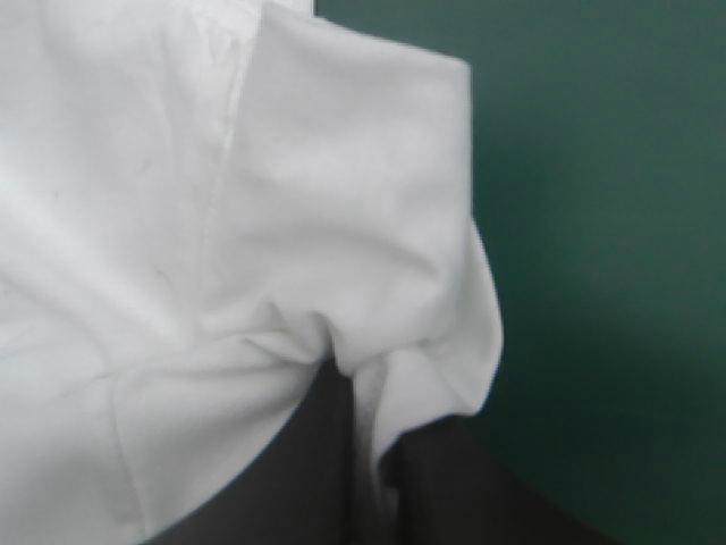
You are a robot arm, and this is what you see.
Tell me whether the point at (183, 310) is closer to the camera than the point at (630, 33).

no

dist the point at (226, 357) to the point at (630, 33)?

That's roughly 4.1 inches.

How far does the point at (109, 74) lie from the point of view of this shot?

The point at (109, 74) sits about 5.1 inches away.

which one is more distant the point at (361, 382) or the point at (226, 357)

The point at (226, 357).

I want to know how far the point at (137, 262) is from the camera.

That's 5.3 inches.

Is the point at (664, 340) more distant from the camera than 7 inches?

no

